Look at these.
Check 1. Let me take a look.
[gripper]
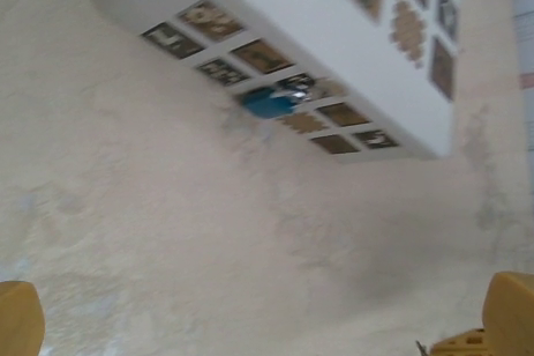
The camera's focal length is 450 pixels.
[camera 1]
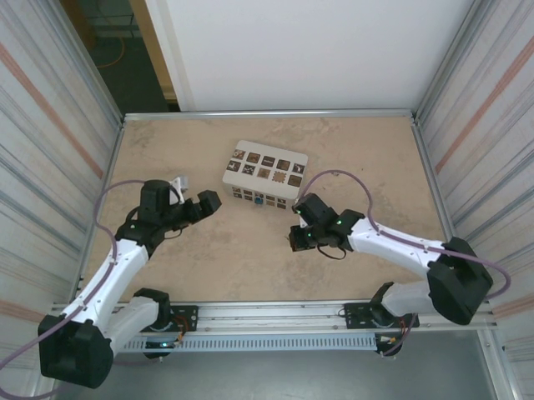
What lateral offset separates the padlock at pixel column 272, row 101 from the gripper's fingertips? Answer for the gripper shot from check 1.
Right by 0.009 meters.

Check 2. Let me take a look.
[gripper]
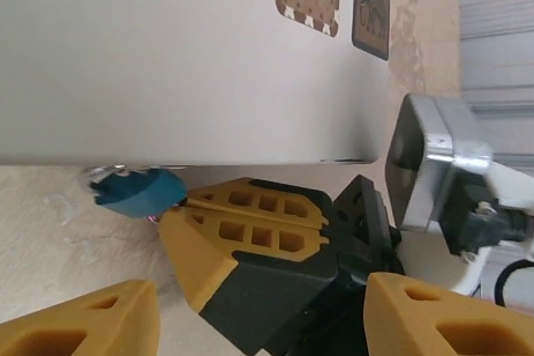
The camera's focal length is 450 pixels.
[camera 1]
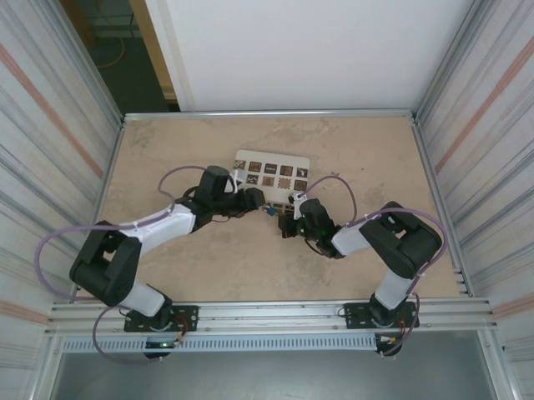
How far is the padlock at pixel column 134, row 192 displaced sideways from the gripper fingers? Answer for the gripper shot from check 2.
Left by 0.041 meters.

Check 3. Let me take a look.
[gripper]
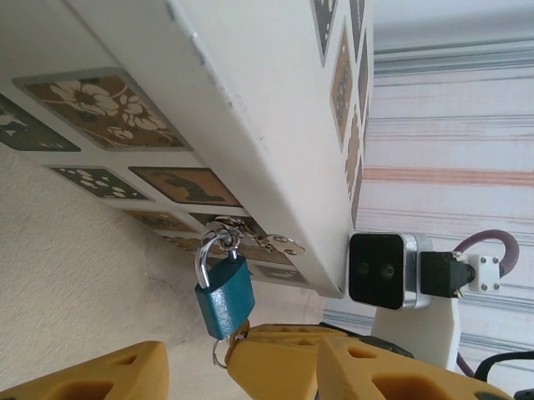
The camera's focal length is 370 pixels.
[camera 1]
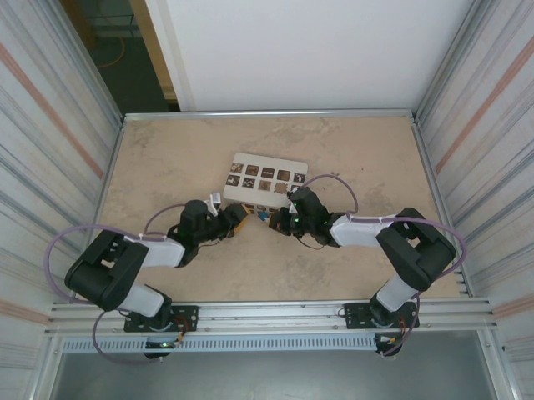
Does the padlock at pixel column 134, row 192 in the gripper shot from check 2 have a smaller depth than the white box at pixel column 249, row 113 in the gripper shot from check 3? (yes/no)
No.

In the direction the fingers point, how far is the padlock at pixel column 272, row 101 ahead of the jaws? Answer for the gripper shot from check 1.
0.188 meters.

